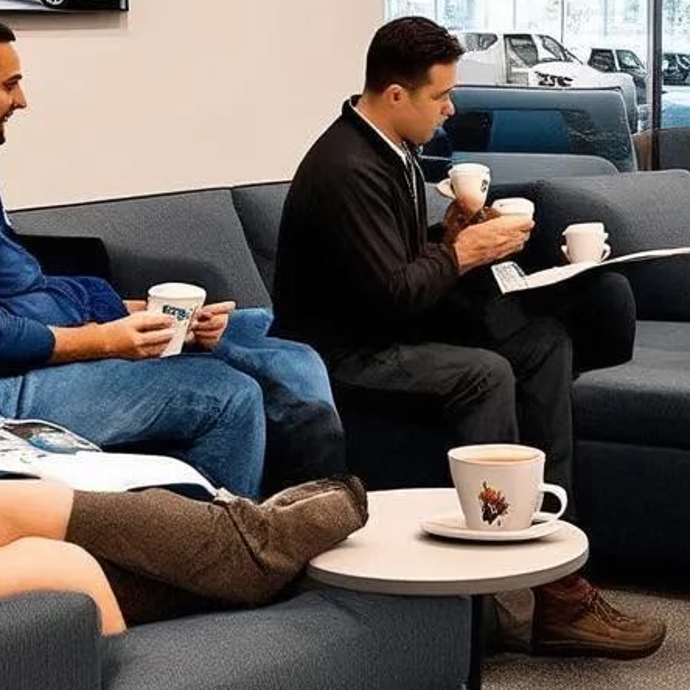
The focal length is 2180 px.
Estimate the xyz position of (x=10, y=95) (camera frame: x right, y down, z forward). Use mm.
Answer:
(-669, -499, 4395)

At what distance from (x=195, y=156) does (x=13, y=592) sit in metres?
5.54

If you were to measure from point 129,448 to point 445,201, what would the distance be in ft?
6.18

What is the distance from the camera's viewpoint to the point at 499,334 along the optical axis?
4.83 metres

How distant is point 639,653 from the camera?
190 inches

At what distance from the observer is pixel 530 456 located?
130 inches

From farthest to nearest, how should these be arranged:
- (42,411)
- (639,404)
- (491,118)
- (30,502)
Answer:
1. (491,118)
2. (639,404)
3. (42,411)
4. (30,502)

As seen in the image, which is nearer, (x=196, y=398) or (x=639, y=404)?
(x=196, y=398)

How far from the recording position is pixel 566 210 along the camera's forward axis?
19.5 feet

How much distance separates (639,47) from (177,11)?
19.9ft

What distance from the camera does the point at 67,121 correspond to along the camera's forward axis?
307 inches

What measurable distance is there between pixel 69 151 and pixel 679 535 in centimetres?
331

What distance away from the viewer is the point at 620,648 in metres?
4.80

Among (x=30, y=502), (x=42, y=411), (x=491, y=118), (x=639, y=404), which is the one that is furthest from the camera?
(x=491, y=118)

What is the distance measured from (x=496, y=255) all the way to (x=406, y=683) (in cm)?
159

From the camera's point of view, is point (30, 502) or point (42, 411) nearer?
point (30, 502)

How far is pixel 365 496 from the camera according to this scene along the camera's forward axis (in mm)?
3452

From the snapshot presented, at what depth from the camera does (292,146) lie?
8.76 m

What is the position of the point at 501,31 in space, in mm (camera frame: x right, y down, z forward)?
(941, -1891, 13096)

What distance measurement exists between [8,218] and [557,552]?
2.05 m

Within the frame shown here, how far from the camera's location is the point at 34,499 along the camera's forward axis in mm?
3066

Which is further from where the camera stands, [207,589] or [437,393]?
[437,393]

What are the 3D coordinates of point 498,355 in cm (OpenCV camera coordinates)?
(34, 2, 478)
